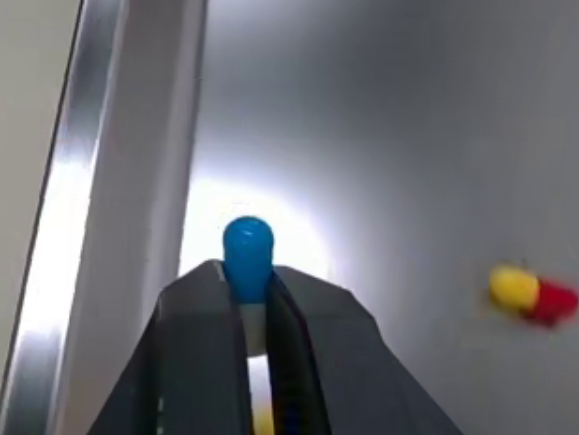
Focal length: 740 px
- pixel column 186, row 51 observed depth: 8 inches
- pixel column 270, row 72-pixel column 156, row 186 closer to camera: pixel column 156, row 186
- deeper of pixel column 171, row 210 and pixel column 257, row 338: pixel column 171, row 210
